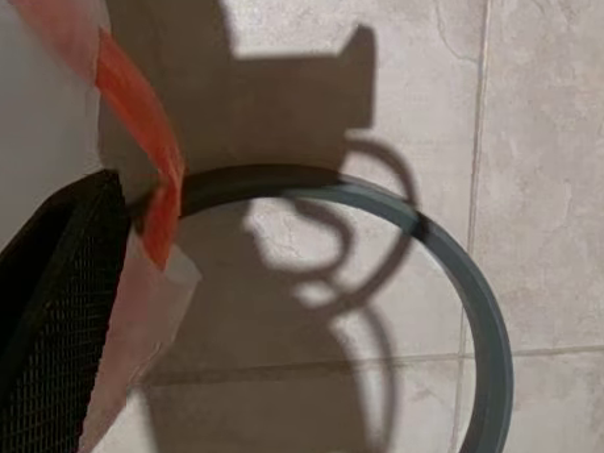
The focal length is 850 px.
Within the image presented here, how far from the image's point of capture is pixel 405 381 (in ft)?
1.51

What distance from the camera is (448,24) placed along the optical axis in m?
0.41

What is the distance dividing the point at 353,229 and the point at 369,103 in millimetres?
65

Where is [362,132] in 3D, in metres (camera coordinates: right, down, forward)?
(0.031, -0.047, 0.417)

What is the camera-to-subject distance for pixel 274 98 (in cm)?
40.5

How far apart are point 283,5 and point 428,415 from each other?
233 millimetres

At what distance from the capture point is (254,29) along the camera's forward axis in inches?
15.52

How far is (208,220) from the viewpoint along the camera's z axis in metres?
0.42

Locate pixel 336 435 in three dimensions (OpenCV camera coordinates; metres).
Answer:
(0.020, 0.113, 0.463)

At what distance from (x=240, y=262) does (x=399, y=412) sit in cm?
12.5

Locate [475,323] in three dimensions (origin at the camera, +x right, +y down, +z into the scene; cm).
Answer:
(9.5, 5.2, 45.4)

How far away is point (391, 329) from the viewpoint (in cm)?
45.1

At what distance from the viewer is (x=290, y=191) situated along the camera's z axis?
41.5 centimetres

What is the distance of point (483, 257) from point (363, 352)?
0.08 metres

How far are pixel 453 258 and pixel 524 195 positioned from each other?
51 mm

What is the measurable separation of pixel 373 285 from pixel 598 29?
175 mm

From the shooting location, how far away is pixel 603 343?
1.558 ft

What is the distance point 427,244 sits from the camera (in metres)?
0.44
